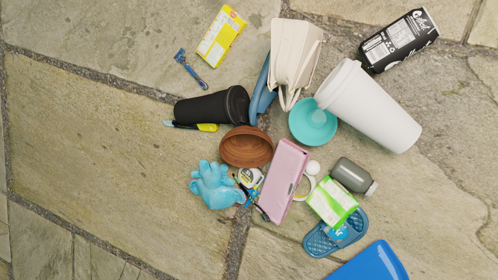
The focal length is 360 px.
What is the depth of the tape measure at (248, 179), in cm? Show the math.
Opposite edges: (237, 175), (262, 175)
Real size parallel to the image plane ~ 7.2 cm
Size in pixels = 262 - 237 = 25 px
Depth = focal length * real size / size in pixels = 360 * 7.2 / 25 = 103.7 cm
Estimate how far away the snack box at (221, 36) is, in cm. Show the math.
Opposite edges: (236, 11), (204, 60)
Real size parallel to the image plane ~ 15.5 cm
Size in pixels = sqrt((236 - 204)**2 + (60 - 11)**2) = 59 px
Depth = focal length * real size / size in pixels = 360 * 15.5 / 59 = 94.6 cm
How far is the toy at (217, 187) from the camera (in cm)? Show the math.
Opposite edges: (190, 190), (242, 190)
Real size parallel to the image plane ~ 14.9 cm
Size in pixels = 242 - 190 = 52 px
Depth = focal length * real size / size in pixels = 360 * 14.9 / 52 = 103.2 cm
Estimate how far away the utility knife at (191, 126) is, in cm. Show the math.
Opposite edges: (163, 124), (218, 128)
Real size parallel to the image plane ~ 16.7 cm
Size in pixels = sqrt((218 - 163)**2 + (128 - 124)**2) = 55 px
Depth = focal length * real size / size in pixels = 360 * 16.7 / 55 = 109.3 cm
